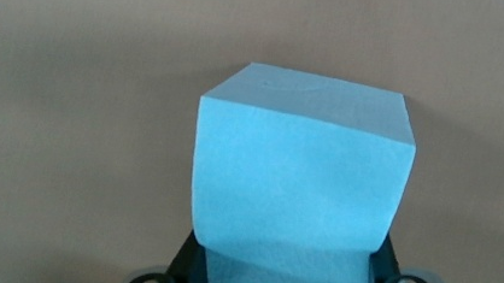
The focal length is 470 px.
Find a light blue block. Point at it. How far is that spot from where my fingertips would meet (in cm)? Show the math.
Where the fingertips would meet: at (290, 262), depth ≈ 16.4 cm
Light blue block: at (304, 158), depth ≈ 12.2 cm
Forward = object depth - fingertip depth = 12.2 - 16.4 = -4.2 cm
Right of the fingertips ≈ 0.6 cm
Down from the fingertips ≈ -4.3 cm
Distance = √(forward² + right² + down²) = √((-4.2)² + 0.6² + (-4.3)²) = 6.0 cm
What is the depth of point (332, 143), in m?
0.121
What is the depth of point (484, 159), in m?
0.188
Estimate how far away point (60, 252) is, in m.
0.207
